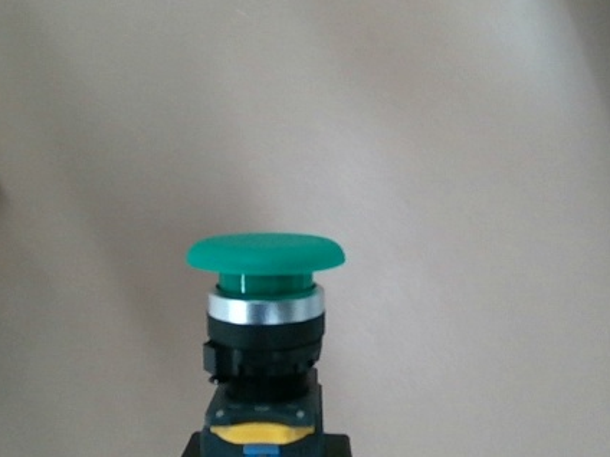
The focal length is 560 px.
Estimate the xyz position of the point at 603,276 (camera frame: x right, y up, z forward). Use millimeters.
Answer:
(235, -38, 432)

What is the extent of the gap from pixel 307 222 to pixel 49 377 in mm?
230

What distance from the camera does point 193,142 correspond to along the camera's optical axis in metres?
0.423

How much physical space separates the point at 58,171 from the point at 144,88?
0.294ft

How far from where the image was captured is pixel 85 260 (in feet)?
1.379

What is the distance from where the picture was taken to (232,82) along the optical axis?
424mm

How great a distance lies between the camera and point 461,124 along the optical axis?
43.0 centimetres

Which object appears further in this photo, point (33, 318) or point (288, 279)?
point (33, 318)

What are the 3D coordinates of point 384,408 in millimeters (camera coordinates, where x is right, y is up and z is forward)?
(62, -141, 426)

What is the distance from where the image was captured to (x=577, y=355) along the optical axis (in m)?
0.431

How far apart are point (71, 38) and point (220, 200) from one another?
0.162 metres

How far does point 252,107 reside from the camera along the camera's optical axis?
0.425 meters

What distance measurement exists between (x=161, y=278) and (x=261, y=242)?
0.307m

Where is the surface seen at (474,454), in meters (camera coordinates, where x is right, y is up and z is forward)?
(0.134, -0.180, 0.428)

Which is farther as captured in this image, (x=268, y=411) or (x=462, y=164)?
(x=462, y=164)

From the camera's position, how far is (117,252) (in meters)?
0.421

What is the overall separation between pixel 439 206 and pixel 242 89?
0.173 metres

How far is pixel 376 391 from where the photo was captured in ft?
1.398

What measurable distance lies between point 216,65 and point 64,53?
112 mm

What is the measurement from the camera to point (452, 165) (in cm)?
42.9

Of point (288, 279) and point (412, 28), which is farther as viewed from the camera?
point (412, 28)
